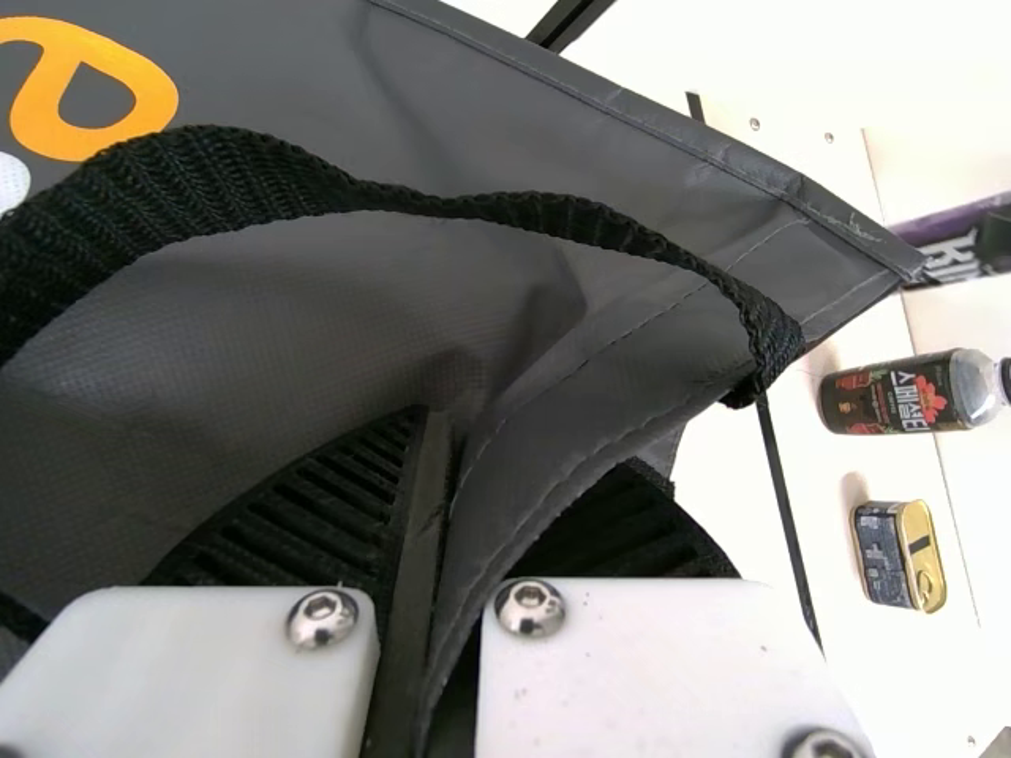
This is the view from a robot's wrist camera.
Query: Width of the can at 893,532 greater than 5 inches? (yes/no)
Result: no
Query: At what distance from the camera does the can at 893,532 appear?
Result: 21.9 inches
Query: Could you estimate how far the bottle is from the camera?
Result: 19.5 inches
